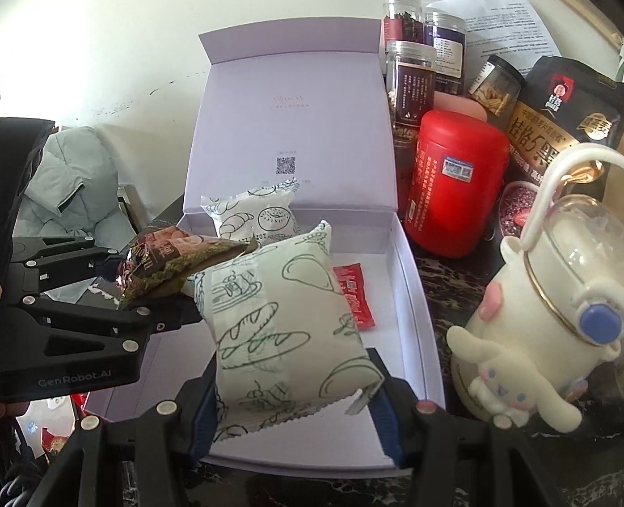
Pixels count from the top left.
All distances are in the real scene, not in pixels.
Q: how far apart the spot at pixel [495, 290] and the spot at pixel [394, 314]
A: 11.3 centimeters
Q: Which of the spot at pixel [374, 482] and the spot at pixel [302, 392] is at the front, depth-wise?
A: the spot at pixel [302, 392]
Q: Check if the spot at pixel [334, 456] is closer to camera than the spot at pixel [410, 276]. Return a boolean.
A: true
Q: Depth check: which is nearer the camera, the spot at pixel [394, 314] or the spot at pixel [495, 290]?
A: the spot at pixel [495, 290]
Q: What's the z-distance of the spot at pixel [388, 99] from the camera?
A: 27.9 centimeters
